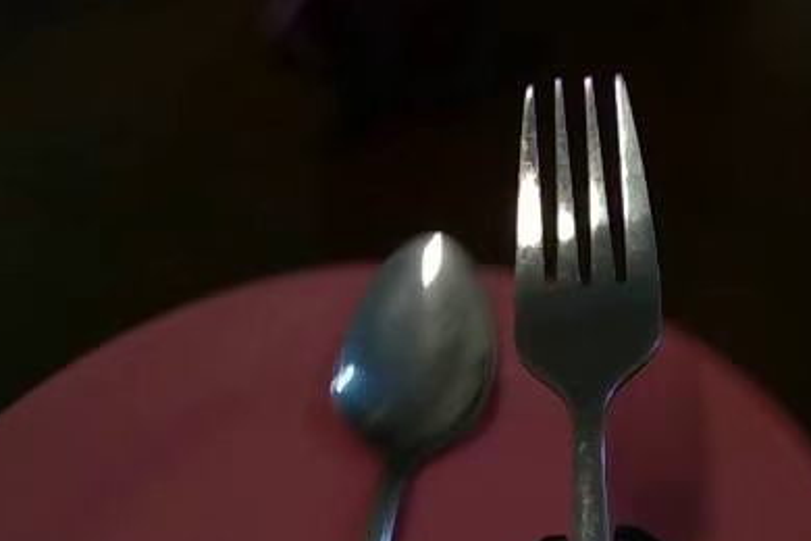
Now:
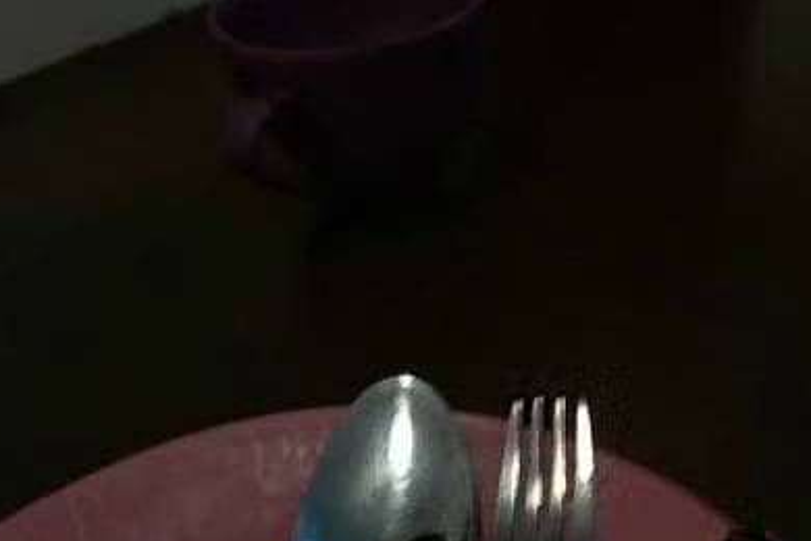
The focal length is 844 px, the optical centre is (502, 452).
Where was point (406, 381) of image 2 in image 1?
[437, 237]
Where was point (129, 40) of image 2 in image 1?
out of view
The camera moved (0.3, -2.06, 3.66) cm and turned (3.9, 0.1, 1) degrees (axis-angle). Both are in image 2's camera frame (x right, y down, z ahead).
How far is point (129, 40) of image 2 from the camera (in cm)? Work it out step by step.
Same point in image 1: out of view, so can't triangulate
Depth ≈ 44.5 cm
